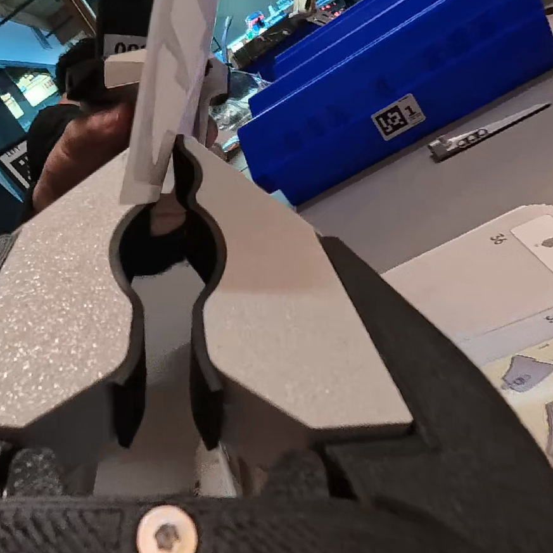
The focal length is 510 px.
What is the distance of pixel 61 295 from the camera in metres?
0.078

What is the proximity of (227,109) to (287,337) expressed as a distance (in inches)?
40.92

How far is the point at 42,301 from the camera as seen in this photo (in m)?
0.076

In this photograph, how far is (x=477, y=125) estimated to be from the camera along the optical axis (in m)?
0.466

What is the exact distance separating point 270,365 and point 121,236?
3.7cm

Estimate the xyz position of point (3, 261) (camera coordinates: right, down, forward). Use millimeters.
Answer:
(-47, -2, 81)

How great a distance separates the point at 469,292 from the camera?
0.293 m

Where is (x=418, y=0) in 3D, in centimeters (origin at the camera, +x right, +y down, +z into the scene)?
(16.8, -33.7, 62.4)

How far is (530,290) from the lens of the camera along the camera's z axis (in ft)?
0.893

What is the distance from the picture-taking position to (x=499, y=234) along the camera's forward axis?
1.052ft

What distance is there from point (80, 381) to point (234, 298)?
2.7 cm

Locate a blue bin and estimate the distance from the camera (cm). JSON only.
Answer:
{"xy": [401, 89], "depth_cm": 48.0}

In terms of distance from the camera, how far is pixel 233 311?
8.2 centimetres

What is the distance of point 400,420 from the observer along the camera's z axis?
0.074m
